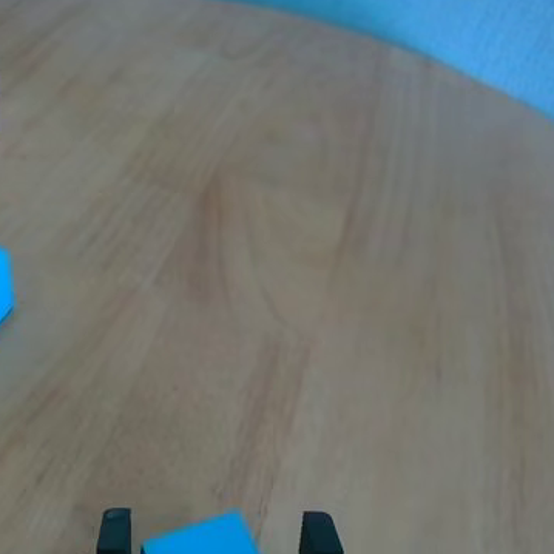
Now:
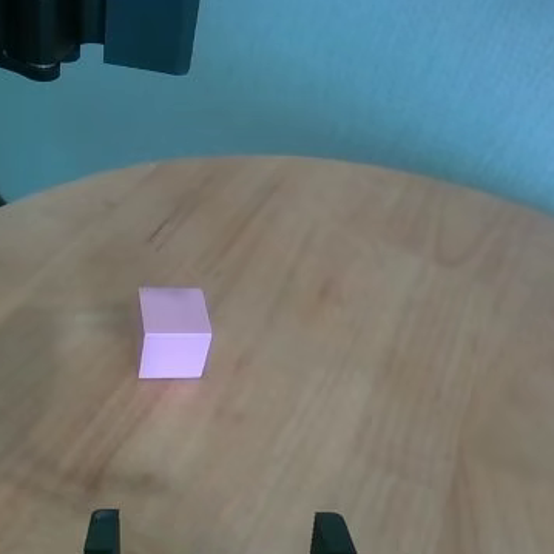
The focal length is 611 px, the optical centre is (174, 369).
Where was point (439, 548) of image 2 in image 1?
[186, 227]
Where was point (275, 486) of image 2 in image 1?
[50, 195]
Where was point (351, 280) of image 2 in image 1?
[139, 69]
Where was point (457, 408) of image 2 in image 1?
[219, 145]
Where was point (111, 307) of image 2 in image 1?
out of view
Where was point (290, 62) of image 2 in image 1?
out of view
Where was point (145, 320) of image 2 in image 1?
out of view
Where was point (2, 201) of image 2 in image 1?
out of view
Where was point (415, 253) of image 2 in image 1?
[202, 51]
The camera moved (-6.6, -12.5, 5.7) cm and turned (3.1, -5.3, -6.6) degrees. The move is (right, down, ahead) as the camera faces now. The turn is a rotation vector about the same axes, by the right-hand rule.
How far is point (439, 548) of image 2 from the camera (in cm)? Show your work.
Same point in image 1: (186, 227)
Lens distortion: small
With the camera's turn undone = (186, 227) rotated by (-3.1, 5.3, 6.6) degrees = (257, 266)
Disparity in y = 266 − 548 = -282 px
Pixels from centre = 266 − 369 = -103 px
Depth = (focal length × move down − pixels from centre × move ahead) ÷ disparity = (611 × (-12.5) − (-103) × 5.7) ÷ (-282) = (-7637.5 − (-587.1)) ÷ (-282) = -7050.4 ÷ (-282) = 25.0 cm
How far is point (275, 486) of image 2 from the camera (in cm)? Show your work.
Same point in image 1: (50, 195)
Lens distortion: small
With the camera's turn undone = (50, 195) rotated by (-3.1, 5.3, 6.6) degrees = (127, 223)
Disparity in y = 223 − 486 = -263 px
Pixels from centre = 223 − 369 = -146 px
Depth = (focal length × move down − pixels from centre × move ahead) ÷ disparity = (611 × (-12.5) − (-146) × 5.7) ÷ (-263) = (-7637.5 − (-832.2)) ÷ (-263) = -6805.3 ÷ (-263) = 25.9 cm
